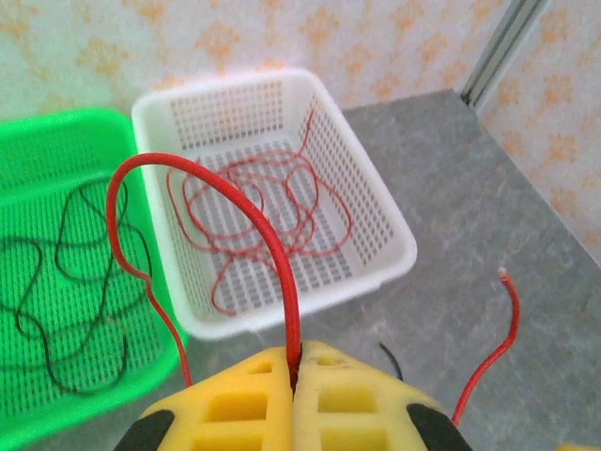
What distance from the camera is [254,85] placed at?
1.753 ft

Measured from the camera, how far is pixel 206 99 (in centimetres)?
52.1

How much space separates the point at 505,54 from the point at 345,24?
32.1cm

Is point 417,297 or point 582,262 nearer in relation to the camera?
point 417,297

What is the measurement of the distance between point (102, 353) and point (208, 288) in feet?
0.450

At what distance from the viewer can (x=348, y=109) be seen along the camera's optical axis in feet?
2.176

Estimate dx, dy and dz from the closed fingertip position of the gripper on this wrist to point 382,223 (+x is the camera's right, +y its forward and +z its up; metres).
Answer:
(0.103, 0.349, 0.039)

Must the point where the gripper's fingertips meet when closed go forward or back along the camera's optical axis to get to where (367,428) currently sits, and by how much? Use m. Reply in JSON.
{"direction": "back", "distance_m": 0.036}

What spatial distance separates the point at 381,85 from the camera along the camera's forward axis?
64.7cm

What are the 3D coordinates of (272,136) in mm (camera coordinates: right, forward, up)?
(-37, 598, 145)

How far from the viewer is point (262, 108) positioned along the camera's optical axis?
56.5 cm

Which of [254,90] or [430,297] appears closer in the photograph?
[430,297]

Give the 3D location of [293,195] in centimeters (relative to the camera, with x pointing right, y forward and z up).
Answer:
(-0.4, 53.9, 4.4)

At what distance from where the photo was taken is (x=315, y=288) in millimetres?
477

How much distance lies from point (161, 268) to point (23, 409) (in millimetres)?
197

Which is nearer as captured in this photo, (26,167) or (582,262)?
(26,167)

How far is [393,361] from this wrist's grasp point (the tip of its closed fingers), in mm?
391

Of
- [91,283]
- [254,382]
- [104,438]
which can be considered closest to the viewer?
[254,382]

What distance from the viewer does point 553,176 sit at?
0.635 m

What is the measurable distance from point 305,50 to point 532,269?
1.492 ft

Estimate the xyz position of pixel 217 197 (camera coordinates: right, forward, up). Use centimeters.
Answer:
(-11.4, 53.4, 4.1)

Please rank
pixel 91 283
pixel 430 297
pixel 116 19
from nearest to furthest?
pixel 116 19
pixel 91 283
pixel 430 297

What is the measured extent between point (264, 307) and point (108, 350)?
0.185 metres

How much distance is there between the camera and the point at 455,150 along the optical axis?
0.632 metres

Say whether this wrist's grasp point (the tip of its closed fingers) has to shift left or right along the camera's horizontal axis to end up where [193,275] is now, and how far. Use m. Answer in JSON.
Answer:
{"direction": "left", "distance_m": 0.119}

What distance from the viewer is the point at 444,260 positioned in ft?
1.707

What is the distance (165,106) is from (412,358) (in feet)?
1.508
